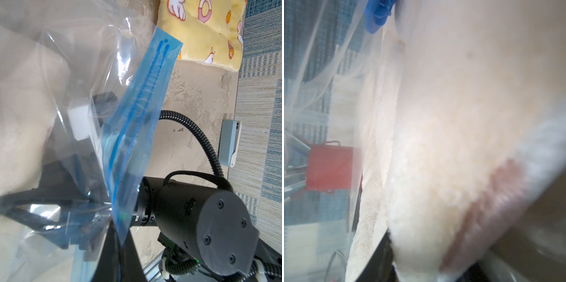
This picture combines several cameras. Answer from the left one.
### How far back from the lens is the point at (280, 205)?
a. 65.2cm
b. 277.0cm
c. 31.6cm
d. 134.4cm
a

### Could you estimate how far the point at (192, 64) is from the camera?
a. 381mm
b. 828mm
a

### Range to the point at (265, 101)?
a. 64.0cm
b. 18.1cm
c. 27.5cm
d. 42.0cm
a

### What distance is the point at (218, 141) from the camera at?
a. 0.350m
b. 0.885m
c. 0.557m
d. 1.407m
c

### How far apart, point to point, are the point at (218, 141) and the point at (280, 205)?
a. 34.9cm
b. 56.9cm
a

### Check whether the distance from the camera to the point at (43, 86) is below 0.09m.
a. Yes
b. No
b

